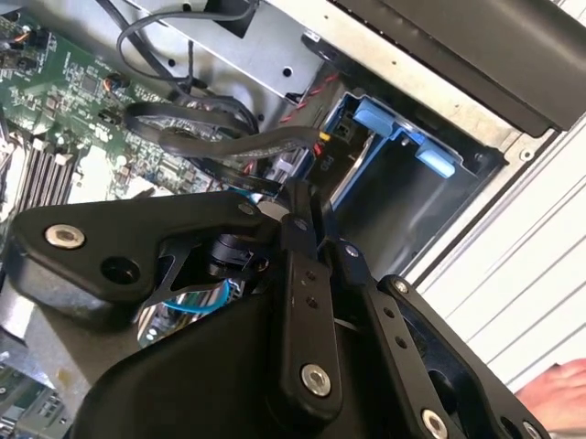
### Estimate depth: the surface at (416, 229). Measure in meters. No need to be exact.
about 0.19m

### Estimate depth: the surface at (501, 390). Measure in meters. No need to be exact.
about 0.09m

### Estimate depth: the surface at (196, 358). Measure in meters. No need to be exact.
about 0.07m

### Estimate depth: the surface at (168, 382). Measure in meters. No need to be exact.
about 0.06m

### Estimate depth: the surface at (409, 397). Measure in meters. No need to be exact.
about 0.07m

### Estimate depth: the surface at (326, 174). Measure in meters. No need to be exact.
about 0.16m

